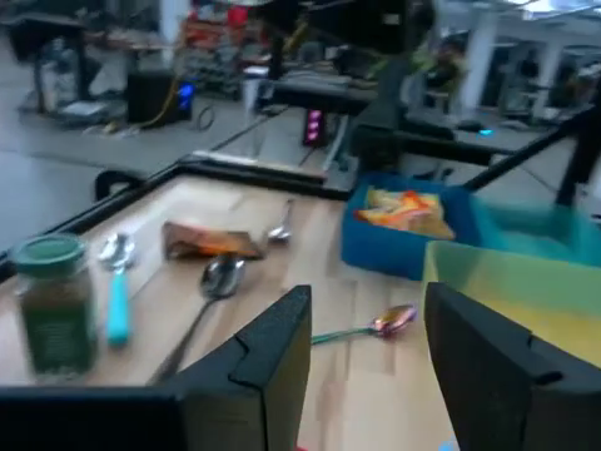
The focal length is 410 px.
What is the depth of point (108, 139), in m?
3.953
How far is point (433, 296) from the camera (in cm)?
9.8
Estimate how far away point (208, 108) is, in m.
5.245
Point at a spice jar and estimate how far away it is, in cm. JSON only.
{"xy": [54, 279], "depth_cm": 27.8}
